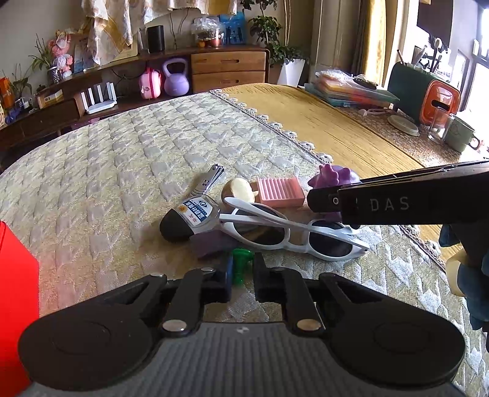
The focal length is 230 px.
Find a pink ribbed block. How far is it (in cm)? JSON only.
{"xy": [277, 192], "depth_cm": 22.0}
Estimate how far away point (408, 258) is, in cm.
16.9
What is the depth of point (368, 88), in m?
0.430
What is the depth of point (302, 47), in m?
1.412
